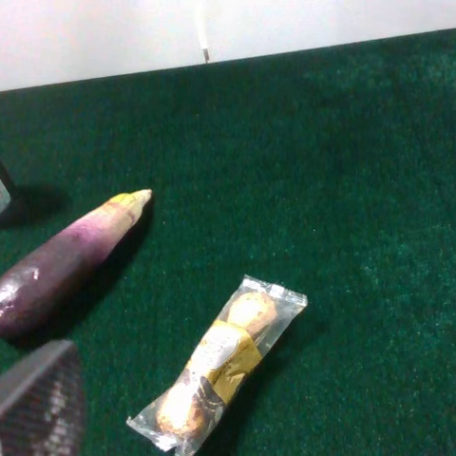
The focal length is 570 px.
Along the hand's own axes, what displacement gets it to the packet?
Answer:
Left: 6.6 centimeters, down: 17.0 centimeters, forward: 18.7 centimeters.
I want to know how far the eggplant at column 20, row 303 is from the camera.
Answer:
About 42.1 centimeters.
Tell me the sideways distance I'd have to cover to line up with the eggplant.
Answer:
Left: 19.4 centimeters.
